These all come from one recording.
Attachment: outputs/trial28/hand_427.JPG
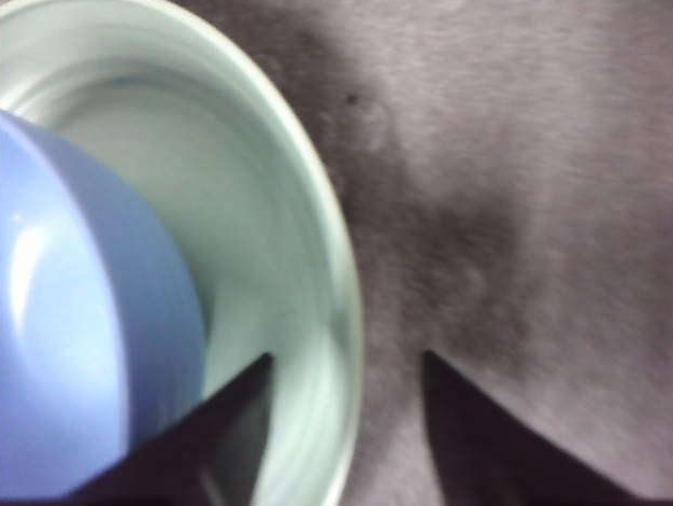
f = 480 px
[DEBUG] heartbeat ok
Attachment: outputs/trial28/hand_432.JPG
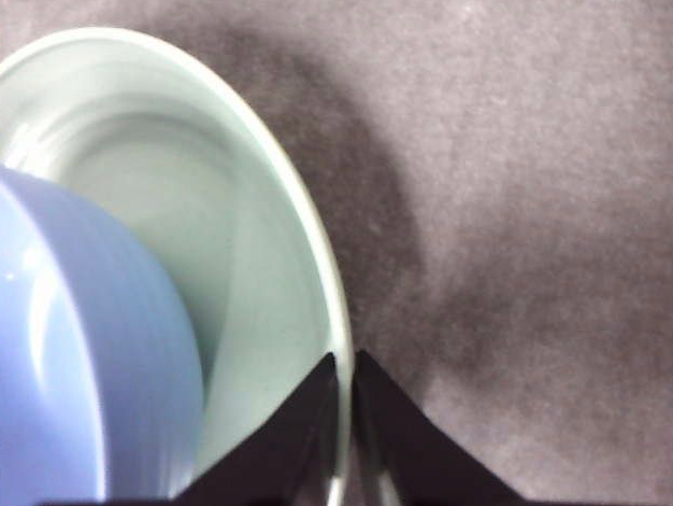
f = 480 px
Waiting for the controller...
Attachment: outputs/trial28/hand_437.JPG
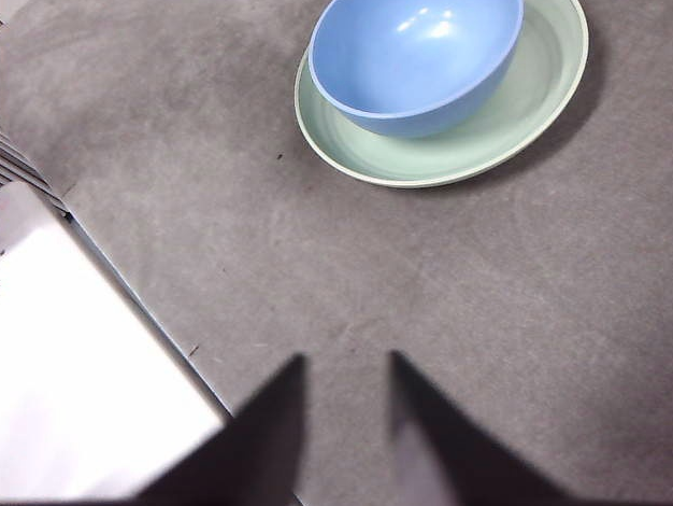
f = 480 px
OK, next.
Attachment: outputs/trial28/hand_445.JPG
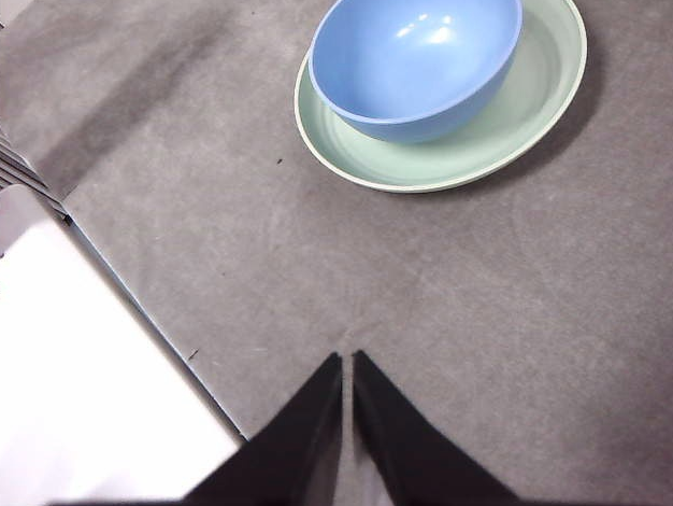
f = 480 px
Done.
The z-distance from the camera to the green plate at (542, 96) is 12 inches.
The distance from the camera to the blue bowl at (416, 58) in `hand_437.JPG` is 14 inches.
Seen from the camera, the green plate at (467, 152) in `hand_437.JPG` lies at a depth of 12 inches.
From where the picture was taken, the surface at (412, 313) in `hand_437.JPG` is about 12 inches away.
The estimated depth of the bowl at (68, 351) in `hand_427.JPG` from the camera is 7 inches.
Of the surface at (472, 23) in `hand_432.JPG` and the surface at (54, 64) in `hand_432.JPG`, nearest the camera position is the surface at (472, 23) in `hand_432.JPG`.
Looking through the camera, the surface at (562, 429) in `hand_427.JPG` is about 5 inches away.
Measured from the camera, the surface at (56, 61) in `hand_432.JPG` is 6 inches away.
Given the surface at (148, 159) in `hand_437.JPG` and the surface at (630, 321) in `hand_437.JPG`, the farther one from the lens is the surface at (148, 159) in `hand_437.JPG`.
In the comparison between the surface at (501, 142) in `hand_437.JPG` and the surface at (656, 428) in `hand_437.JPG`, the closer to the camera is the surface at (656, 428) in `hand_437.JPG`.
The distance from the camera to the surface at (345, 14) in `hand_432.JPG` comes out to 5 inches.
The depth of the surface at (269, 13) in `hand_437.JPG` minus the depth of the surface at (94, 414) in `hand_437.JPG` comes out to 4 inches.
